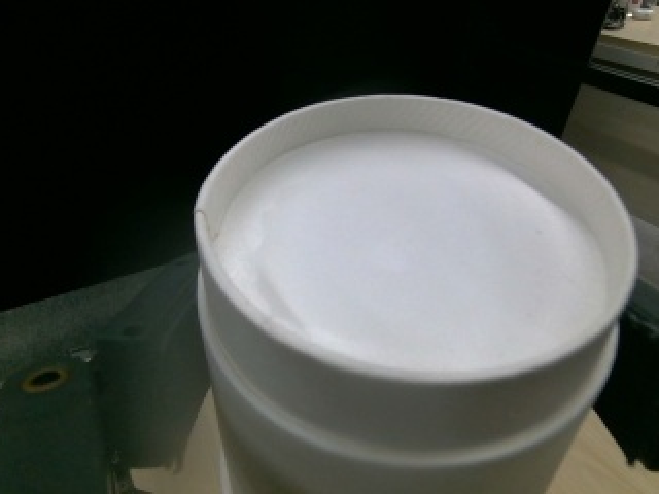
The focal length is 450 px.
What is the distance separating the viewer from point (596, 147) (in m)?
1.416

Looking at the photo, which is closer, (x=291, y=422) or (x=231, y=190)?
(x=291, y=422)

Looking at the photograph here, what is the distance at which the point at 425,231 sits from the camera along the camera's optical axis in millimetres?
79

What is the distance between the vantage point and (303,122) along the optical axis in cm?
9.2

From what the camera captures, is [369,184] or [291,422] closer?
[291,422]

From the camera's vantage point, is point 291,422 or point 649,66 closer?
point 291,422

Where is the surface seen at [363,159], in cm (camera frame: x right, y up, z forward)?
(0.7, 1.8, 9.1)

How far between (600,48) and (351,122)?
1.480 metres

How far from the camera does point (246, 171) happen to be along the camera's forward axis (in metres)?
0.085

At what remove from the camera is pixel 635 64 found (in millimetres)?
1168

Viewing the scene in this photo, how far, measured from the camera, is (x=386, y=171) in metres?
0.089

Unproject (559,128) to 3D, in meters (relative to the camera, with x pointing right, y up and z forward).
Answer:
(0.569, 0.294, 1.084)

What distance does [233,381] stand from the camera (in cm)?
6.6

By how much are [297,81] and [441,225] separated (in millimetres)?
968

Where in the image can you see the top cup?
[414,256]

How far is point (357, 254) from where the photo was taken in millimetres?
76

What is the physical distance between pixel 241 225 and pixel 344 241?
1.8 centimetres

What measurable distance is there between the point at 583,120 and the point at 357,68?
889 millimetres
